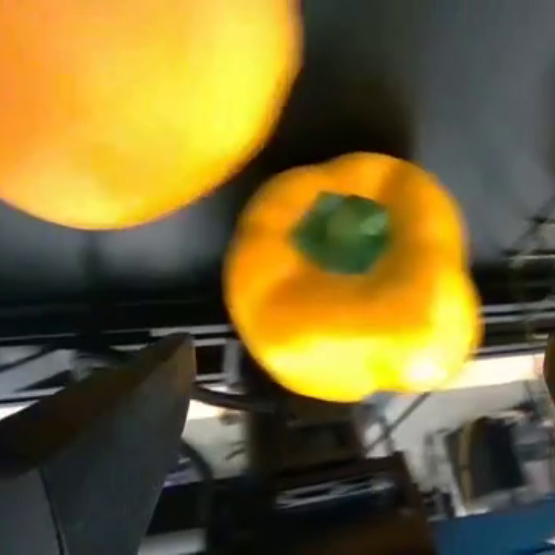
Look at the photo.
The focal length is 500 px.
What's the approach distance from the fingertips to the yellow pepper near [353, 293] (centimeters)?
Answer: roughly 4.0cm
